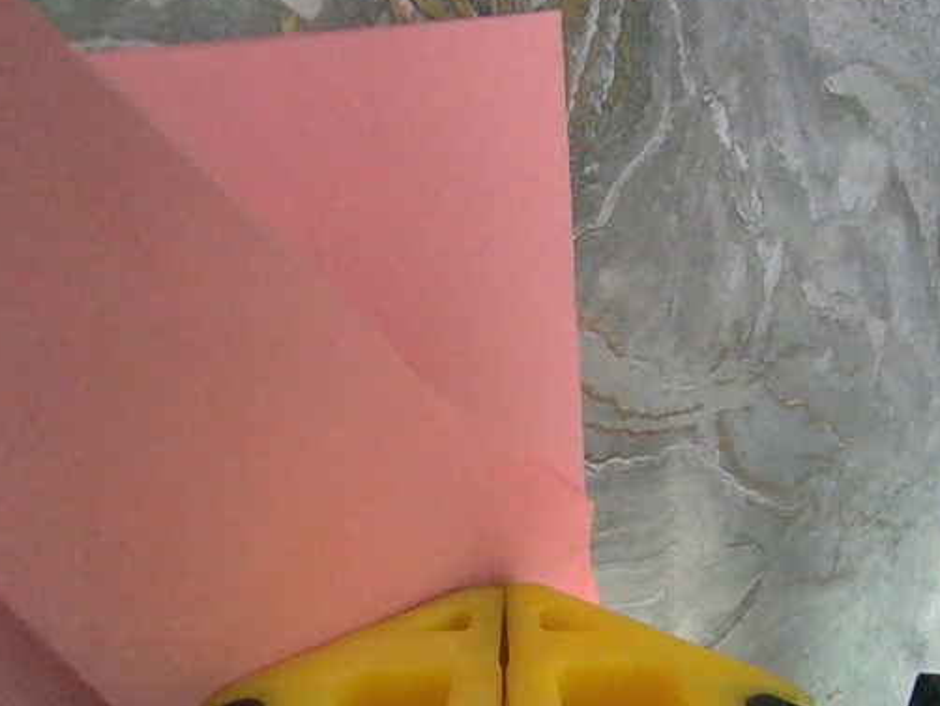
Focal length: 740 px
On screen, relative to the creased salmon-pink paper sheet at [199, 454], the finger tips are lower.
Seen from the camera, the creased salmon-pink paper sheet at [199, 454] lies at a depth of 6.0 cm.
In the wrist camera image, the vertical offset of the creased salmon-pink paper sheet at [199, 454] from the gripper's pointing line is 3.8 cm up.
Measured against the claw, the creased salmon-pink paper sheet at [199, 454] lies left.
